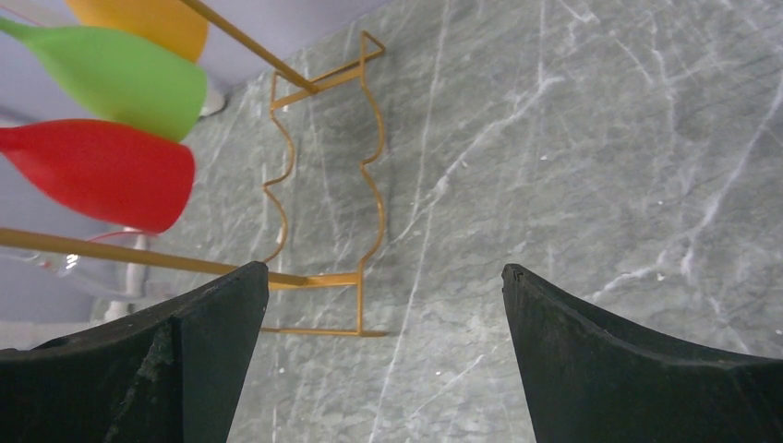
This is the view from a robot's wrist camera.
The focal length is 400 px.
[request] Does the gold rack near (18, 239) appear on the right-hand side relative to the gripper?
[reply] no
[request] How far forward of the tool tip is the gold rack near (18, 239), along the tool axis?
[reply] Approximately 5.0 centimetres.
